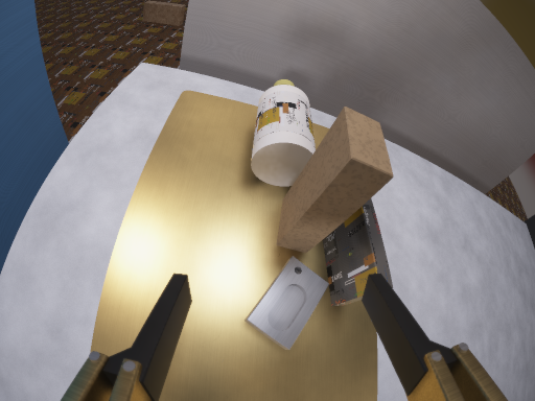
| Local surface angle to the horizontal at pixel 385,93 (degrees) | 90 deg |
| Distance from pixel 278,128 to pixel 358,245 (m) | 0.123 metres |
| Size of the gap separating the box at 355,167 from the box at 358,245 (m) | 0.012 metres |
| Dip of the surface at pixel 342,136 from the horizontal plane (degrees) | 90 deg |
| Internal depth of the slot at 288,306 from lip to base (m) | 0.005 metres |
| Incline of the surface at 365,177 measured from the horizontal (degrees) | 90 deg |
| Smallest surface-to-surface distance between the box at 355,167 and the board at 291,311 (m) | 0.010 metres |
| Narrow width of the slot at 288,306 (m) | 0.021 metres |
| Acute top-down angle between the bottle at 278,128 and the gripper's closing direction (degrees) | 87 deg |
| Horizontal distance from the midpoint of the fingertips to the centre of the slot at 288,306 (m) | 0.031 metres |
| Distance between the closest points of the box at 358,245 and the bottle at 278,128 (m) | 0.036 metres |
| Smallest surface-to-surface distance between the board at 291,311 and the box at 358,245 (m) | 0.005 metres |
